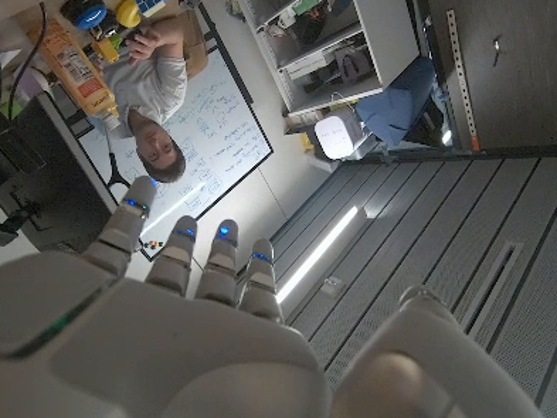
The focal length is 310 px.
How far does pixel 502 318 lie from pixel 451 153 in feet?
4.323

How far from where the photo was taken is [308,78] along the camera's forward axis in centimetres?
249.0

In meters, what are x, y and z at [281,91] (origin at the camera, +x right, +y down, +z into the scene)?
(0.022, -0.841, 2.497)

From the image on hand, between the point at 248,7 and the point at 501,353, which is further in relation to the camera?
the point at 248,7

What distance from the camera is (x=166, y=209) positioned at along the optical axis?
2.037m

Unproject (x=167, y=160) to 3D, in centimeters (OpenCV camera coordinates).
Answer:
(-51.5, -20.4, 147.8)

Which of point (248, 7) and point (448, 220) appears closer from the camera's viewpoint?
point (448, 220)

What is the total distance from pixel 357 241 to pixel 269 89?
1361mm

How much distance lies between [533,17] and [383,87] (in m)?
0.764

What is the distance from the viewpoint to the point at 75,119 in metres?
1.648

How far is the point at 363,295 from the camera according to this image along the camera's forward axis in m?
1.817

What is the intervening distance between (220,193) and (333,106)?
1002 millimetres

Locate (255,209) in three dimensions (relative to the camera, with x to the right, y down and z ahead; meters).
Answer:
(-0.193, 0.006, 2.676)

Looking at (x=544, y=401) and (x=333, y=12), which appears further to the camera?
(x=333, y=12)

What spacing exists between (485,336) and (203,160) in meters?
1.813

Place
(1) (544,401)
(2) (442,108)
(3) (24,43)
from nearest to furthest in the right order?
(3) (24,43) → (1) (544,401) → (2) (442,108)

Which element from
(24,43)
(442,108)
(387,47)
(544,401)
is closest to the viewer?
(24,43)

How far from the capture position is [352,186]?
2807 mm

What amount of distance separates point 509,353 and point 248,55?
2.393 m

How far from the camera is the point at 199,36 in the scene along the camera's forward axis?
1.655 m

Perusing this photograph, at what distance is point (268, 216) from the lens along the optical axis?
275.2cm

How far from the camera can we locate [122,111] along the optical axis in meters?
1.435

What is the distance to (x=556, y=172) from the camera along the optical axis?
6.076 ft
